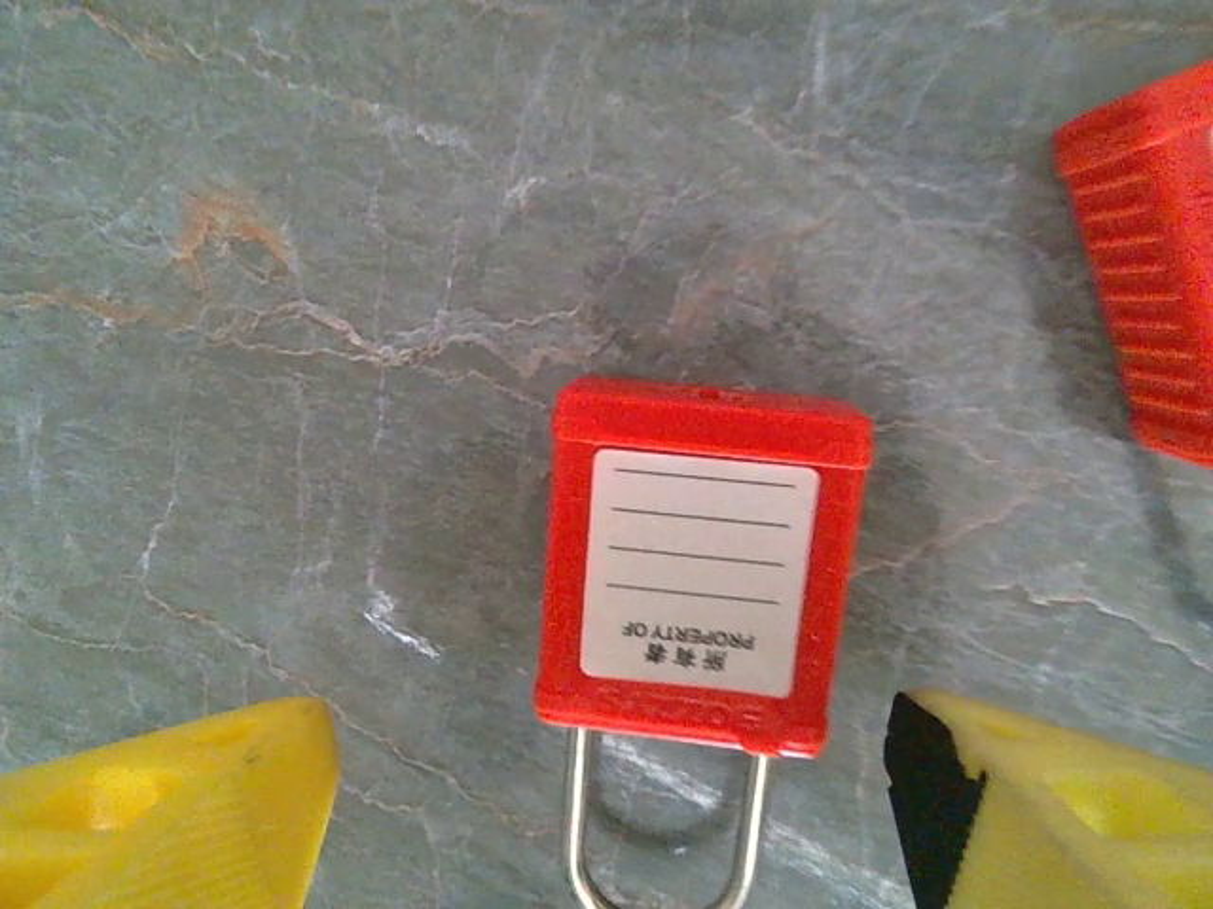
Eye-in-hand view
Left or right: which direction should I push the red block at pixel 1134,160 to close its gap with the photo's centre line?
left
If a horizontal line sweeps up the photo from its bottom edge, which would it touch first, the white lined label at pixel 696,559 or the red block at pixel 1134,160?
the white lined label
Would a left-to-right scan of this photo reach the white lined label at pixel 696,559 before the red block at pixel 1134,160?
yes
